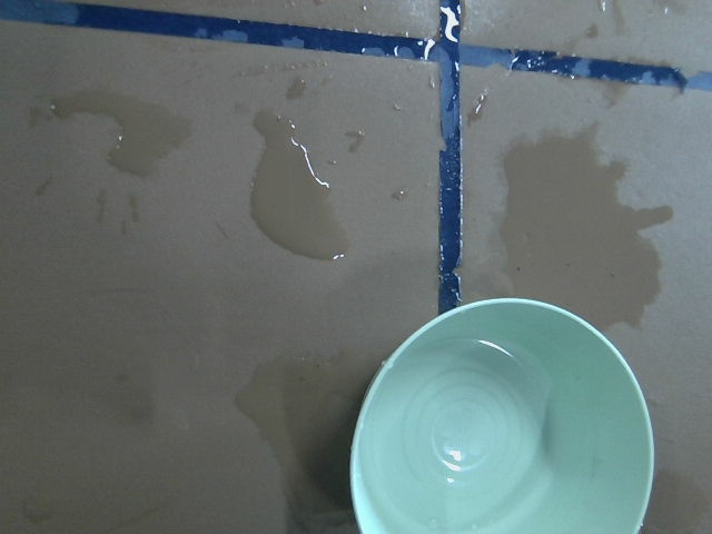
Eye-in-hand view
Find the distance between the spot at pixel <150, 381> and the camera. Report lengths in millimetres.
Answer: 208 mm.
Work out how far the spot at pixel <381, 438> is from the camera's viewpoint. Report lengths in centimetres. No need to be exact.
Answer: 22 cm.
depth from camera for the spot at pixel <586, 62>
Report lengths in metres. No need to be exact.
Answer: 0.25 m.
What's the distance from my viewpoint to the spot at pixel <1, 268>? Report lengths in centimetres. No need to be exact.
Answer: 20 cm.
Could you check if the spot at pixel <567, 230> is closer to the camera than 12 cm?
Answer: No.
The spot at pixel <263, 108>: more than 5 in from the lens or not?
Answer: Yes.
